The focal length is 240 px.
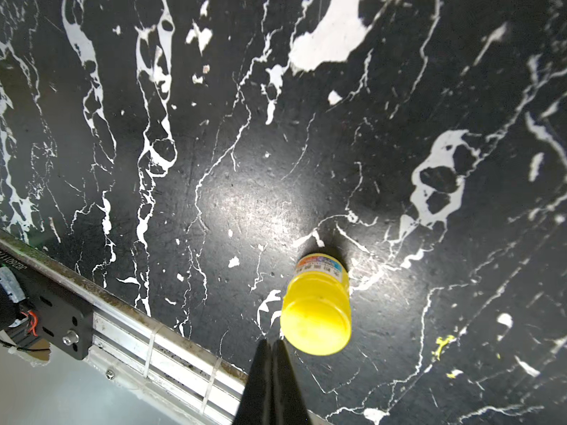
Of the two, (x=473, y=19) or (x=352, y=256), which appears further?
(x=352, y=256)

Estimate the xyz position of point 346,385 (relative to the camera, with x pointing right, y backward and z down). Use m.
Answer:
(0.043, -0.165, 0.112)

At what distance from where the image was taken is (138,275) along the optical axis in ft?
0.607

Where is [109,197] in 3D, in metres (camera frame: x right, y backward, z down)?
(-0.128, -0.170, -0.010)

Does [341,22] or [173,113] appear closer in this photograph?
[341,22]

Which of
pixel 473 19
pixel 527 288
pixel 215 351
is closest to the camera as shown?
pixel 473 19

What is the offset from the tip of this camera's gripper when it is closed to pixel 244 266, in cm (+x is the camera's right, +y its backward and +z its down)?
(-2.3, -6.3, -1.8)

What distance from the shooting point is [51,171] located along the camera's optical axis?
0.582 feet

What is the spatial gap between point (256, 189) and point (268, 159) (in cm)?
1.8

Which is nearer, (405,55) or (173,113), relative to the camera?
(405,55)

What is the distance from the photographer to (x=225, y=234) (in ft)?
0.505

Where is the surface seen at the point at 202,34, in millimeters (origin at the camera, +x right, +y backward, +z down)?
(-42, -123, -86)

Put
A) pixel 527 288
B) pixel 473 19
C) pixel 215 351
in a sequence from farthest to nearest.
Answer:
pixel 215 351 > pixel 527 288 > pixel 473 19

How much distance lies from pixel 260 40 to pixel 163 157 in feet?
0.283

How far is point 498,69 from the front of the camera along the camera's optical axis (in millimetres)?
100

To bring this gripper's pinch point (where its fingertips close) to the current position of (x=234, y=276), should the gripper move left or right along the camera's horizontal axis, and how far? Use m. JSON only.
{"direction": "left", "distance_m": 0.031}

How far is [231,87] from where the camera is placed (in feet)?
0.417

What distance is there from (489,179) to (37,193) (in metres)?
0.306

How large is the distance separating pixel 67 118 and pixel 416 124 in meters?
0.217

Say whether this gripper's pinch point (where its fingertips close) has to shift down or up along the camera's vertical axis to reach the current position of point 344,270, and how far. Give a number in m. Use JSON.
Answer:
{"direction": "up", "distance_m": 0.020}

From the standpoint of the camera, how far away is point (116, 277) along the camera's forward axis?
0.192 m

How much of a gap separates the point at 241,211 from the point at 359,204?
69 mm

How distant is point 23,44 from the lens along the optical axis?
151mm

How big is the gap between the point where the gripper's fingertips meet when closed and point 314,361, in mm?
88

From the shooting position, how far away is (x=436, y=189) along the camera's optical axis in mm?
118

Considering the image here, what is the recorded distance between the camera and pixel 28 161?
18.1 cm
